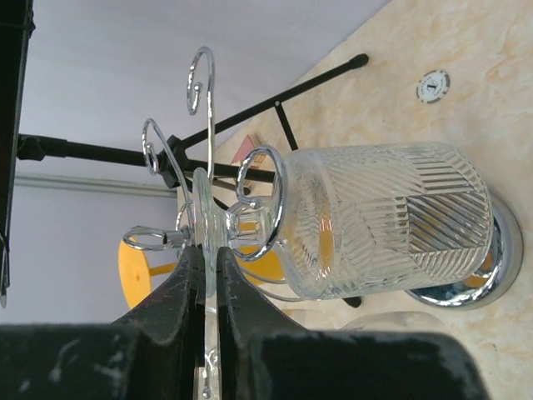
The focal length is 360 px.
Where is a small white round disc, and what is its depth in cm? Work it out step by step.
Pixel: (432, 87)
Opposite edges: (433, 71), (433, 102)
Apparent size = 102 - 71 = 31 px
Physical size: about 4.0 cm
Depth = focal length * physical size / apparent size = 360 * 4.0 / 31 = 46.5 cm
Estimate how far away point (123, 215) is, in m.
1.092
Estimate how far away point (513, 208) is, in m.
0.359
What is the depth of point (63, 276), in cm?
96.5
